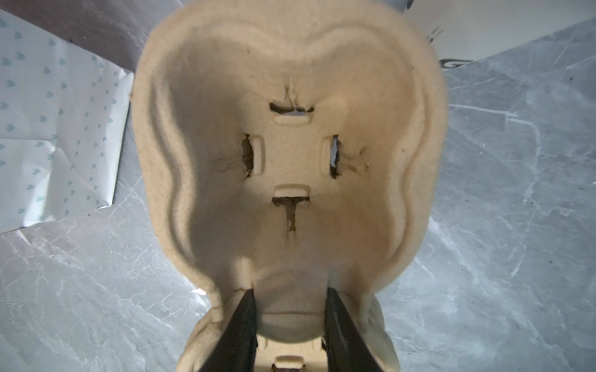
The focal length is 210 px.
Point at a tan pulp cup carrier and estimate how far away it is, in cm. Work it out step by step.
Location: (241, 61)
Endpoints: (146, 186), (434, 184)
Size in pixels = √((434 - 146)² + (186 - 184)²) = 288 px
Real size ≈ 10.2 cm
Depth = focal length · real size / size in pixels = 210 · 10.2 / 288 = 7.4 cm
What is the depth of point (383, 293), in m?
0.188
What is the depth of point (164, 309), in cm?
20.2
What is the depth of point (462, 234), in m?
0.178
